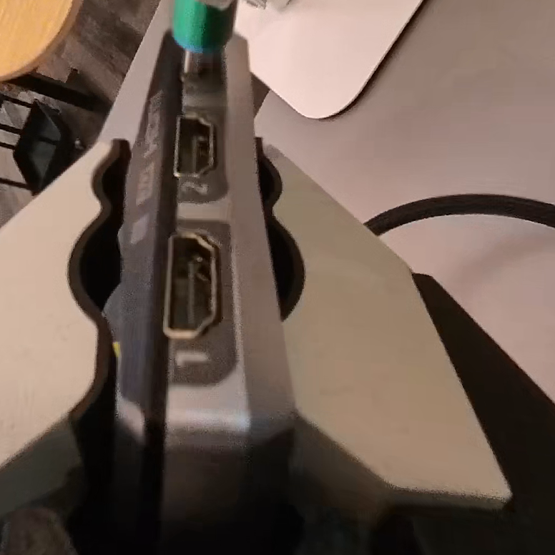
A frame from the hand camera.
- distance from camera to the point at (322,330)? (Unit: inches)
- 3.4 inches.
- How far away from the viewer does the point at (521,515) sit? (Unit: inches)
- 2.7 inches.
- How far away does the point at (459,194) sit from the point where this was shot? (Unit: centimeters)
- 25.3 centimeters.
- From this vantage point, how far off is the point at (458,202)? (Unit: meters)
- 0.252 meters.
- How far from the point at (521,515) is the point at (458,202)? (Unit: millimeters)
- 199 millimeters.
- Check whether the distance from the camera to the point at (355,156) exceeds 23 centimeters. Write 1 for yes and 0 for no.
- 1
